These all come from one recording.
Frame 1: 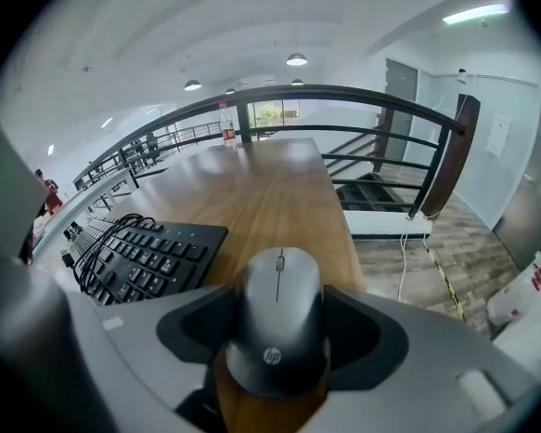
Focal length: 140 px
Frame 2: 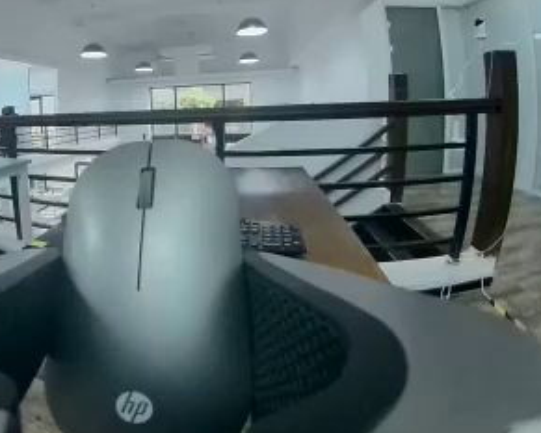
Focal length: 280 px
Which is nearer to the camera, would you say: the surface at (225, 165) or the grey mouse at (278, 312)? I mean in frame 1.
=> the grey mouse at (278, 312)
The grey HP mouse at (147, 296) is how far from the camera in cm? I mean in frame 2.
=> roughly 8.0cm
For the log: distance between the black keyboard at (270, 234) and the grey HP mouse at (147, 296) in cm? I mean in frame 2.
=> roughly 54.0cm
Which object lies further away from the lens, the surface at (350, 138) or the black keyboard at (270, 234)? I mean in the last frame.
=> the surface at (350, 138)
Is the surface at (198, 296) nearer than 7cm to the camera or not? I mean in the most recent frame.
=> no
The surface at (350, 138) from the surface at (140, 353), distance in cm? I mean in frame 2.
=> roughly 300.9cm
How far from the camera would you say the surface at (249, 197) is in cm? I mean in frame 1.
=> roughly 23.5cm
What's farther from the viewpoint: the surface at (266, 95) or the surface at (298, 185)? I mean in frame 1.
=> the surface at (266, 95)
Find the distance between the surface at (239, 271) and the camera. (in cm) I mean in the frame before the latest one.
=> roughly 12.7cm
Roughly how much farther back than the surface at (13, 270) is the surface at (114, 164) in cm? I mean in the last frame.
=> roughly 2.9cm
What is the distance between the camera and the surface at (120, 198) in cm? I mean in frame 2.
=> roughly 8.3cm
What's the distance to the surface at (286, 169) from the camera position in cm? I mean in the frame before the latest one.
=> roughly 32.1cm
